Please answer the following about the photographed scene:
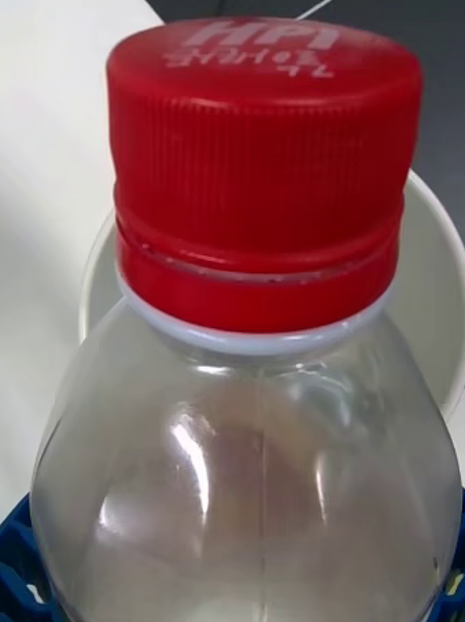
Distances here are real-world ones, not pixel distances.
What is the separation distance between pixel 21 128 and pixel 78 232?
155 millimetres

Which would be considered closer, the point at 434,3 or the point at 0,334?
the point at 0,334

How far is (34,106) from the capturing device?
61.7 centimetres

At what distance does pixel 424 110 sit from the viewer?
4.140 ft

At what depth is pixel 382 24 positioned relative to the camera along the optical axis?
1.323m

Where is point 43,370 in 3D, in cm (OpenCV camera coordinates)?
(-19.4, 6.0, 56.3)

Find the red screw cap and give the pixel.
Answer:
[265,169]

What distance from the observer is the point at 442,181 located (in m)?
1.223

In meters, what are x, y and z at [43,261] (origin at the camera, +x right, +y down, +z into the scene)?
(-0.203, -0.054, 0.583)

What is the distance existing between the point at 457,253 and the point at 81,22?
21.87 inches

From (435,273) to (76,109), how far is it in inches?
18.66

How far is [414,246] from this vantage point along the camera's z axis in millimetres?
310

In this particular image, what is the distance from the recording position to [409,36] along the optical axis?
1.301 metres

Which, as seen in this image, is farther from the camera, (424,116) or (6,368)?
(424,116)

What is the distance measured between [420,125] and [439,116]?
0.164 ft

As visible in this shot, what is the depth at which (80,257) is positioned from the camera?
574 millimetres

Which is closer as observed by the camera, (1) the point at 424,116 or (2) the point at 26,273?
(2) the point at 26,273

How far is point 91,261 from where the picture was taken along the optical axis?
1.022 ft
